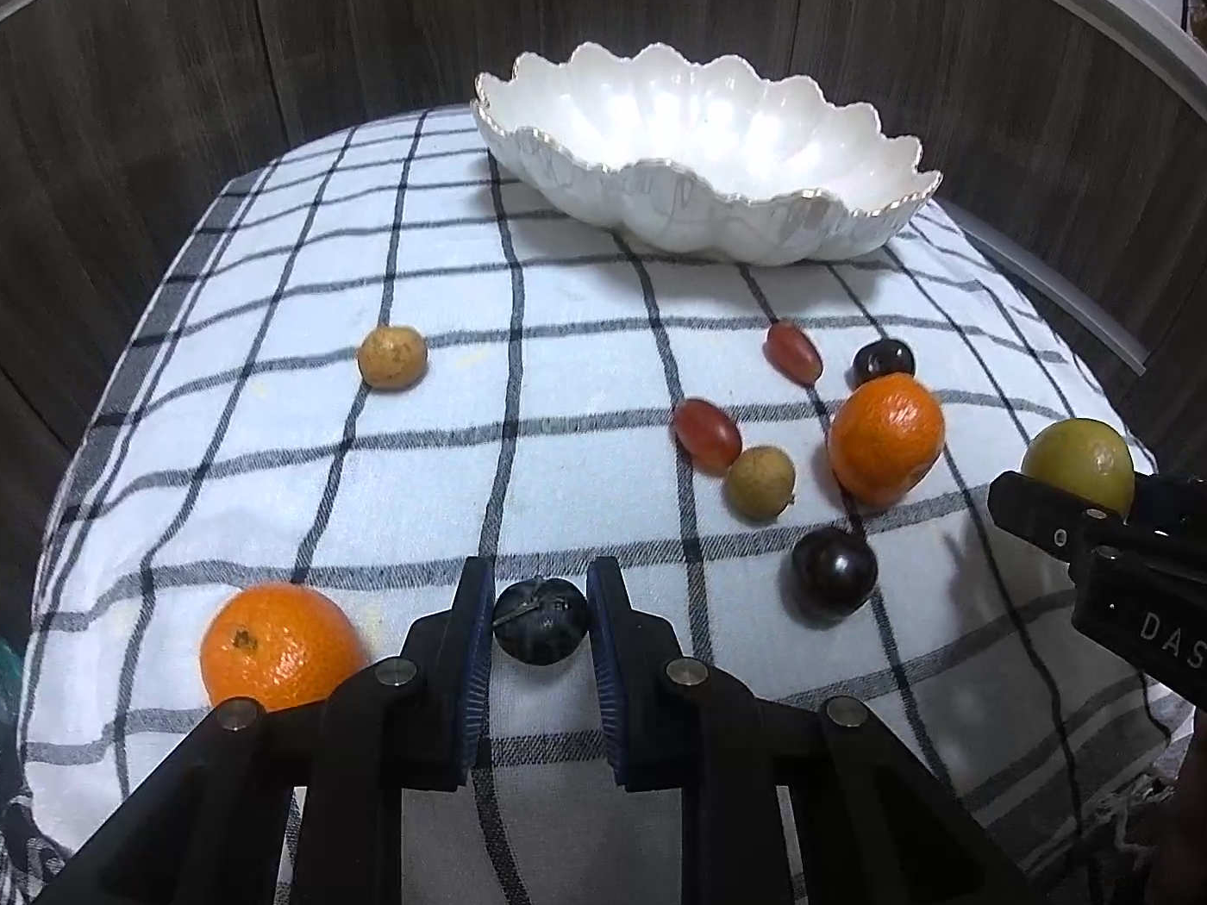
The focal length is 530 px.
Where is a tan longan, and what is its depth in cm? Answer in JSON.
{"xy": [393, 357], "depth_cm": 19.2}
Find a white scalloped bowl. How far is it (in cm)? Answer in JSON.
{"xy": [805, 196], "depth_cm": 17.2}
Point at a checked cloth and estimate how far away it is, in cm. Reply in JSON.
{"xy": [460, 471], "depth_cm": 17.9}
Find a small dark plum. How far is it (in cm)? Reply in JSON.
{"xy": [542, 620], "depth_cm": 11.7}
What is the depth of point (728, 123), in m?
0.347
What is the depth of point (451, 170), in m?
0.331
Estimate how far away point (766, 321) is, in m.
0.229
